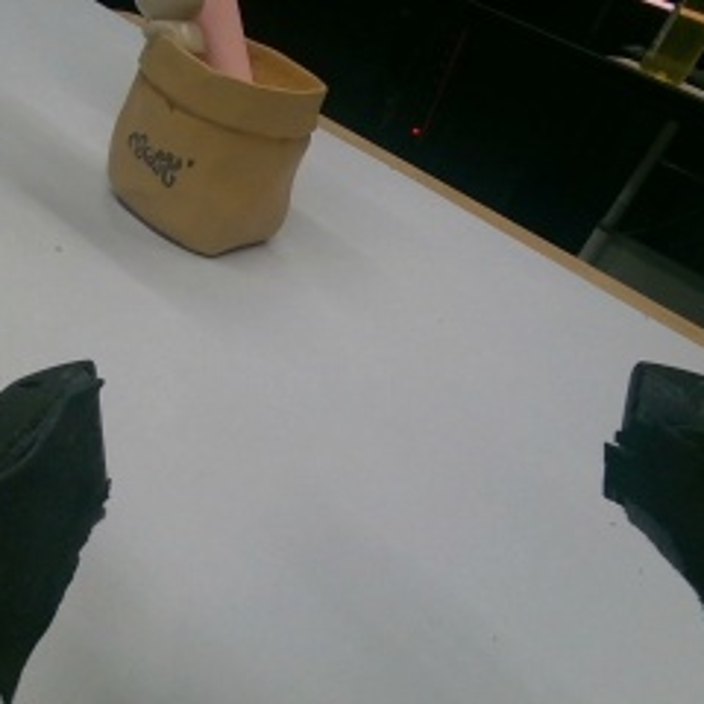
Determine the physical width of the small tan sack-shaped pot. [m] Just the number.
0.079
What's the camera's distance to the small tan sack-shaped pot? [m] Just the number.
0.253
